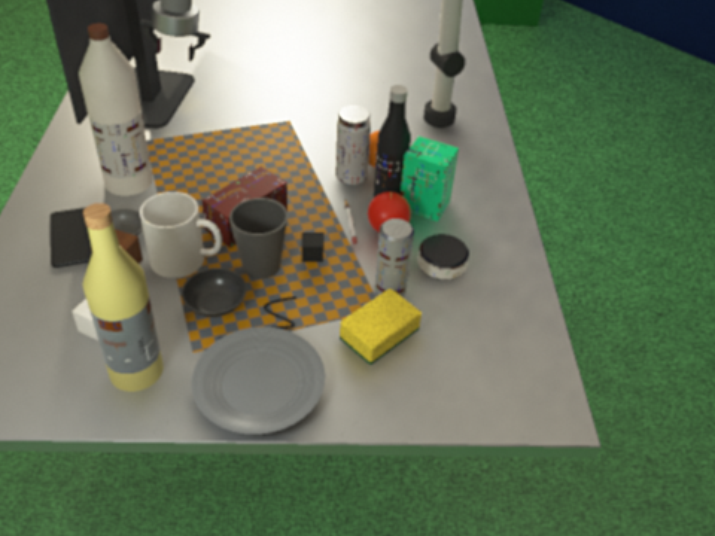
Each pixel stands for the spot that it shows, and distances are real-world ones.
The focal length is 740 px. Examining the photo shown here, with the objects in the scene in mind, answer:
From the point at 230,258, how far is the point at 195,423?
0.33m

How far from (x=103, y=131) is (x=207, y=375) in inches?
19.34

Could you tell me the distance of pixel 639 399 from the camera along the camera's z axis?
2183mm

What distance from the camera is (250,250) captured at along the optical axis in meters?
1.17

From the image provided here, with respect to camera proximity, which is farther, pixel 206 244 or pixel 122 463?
pixel 122 463

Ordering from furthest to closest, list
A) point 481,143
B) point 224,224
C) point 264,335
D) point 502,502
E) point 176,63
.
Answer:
point 502,502
point 176,63
point 481,143
point 224,224
point 264,335

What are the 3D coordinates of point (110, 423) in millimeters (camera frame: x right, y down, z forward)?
(-334, 211, 1020)

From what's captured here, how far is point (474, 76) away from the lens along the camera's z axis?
1742 mm

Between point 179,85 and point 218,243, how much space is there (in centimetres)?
58.6

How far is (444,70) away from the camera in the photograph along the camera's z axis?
1.48 meters

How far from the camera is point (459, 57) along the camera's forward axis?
1468 mm

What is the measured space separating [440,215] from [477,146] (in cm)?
26.1

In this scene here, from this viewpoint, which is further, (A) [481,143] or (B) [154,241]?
(A) [481,143]

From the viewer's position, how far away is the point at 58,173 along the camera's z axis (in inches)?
55.31

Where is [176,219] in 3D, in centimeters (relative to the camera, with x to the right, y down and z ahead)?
(-30.4, -8.2, 124.6)

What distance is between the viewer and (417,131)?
61.49 inches

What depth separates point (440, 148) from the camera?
1305mm

